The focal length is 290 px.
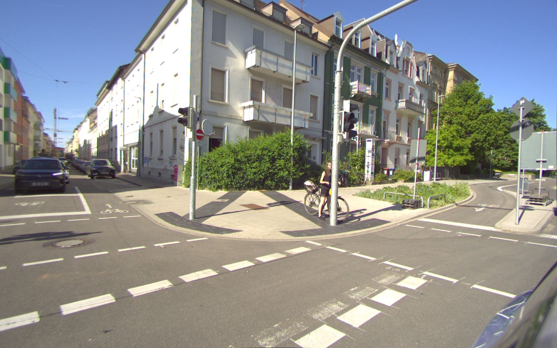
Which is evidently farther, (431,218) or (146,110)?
(146,110)

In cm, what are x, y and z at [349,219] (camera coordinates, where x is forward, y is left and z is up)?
(870, -226, -140)

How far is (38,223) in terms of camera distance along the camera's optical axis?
720 cm

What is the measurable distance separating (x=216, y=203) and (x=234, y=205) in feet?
2.69

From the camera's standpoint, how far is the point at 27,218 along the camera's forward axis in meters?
7.80

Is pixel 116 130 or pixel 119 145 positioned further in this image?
pixel 116 130

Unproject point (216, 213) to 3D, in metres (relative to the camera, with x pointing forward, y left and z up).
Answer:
(9.07, 1.84, -1.31)

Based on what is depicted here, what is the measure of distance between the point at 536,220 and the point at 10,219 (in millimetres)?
14563

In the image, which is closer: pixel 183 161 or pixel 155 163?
pixel 183 161

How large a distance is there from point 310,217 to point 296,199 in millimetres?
3444

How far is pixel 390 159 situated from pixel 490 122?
13245mm

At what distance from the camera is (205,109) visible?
58.4 feet

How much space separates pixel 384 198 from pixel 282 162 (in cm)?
544

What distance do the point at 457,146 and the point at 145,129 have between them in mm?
34968

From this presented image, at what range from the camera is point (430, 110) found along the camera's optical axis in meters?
40.1

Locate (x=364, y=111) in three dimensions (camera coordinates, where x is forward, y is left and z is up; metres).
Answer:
(29.41, -9.15, 5.84)

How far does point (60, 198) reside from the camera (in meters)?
11.6

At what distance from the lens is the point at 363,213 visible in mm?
9534

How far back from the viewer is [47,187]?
1322 centimetres

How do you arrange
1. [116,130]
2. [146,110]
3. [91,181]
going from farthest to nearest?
[116,130] → [146,110] → [91,181]

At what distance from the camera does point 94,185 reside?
18.7 meters

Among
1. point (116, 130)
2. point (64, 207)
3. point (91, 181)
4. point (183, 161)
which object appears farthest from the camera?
point (116, 130)

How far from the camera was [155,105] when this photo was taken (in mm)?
23462
